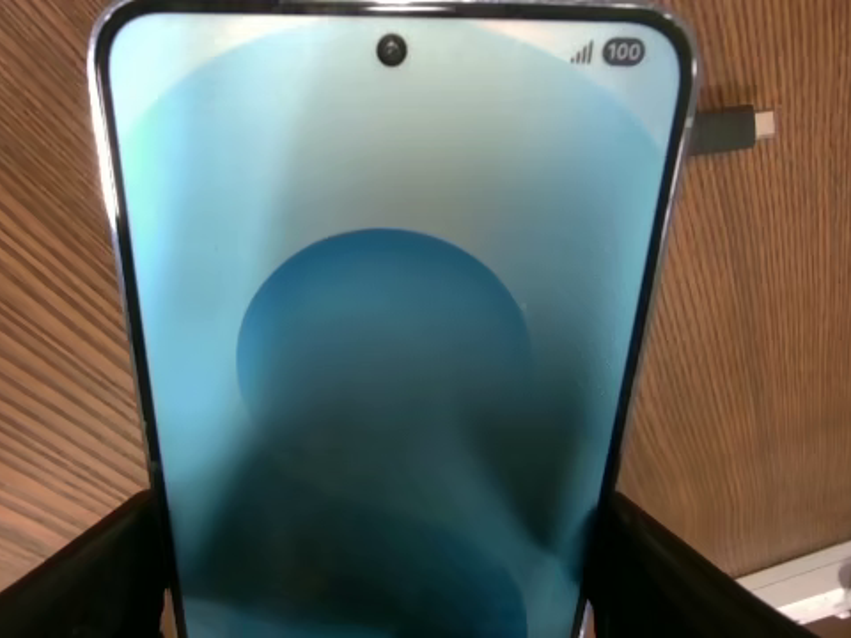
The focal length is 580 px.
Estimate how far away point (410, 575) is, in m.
0.09
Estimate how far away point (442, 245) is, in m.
0.07
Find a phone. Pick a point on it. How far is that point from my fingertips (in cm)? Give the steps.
Where the fingertips would meet: pixel (380, 523), depth ≈ 9.5 cm
Phone: pixel (390, 167), depth ≈ 6.9 cm
Forward = object depth − fingertip depth = 6.9 − 9.5 = -2.6 cm
Right of the fingertips ≈ 0.2 cm
Down from the fingertips ≈ -5.2 cm
Straight-line distance = √(forward² + right² + down²) = √((-2.6)² + 0.2² + (-5.2)²) = 5.8 cm
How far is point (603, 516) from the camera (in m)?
0.08
